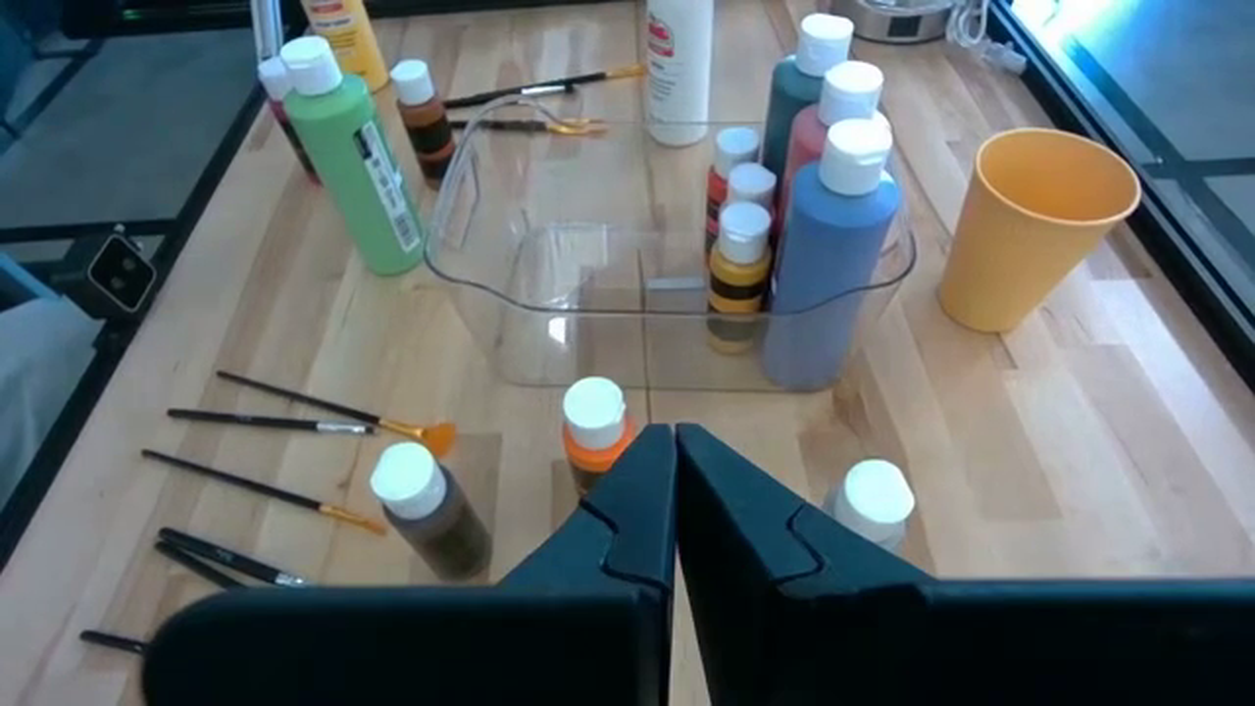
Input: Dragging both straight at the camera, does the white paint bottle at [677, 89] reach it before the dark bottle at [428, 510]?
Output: No.
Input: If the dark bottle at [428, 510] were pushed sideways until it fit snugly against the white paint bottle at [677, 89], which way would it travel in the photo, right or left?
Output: Right.
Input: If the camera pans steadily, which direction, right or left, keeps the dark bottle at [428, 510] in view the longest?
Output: Left.
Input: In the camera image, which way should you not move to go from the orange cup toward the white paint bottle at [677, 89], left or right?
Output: Right.
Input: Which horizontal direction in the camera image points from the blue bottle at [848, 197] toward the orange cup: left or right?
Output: Right.
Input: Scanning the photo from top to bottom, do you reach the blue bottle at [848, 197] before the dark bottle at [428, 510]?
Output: Yes.
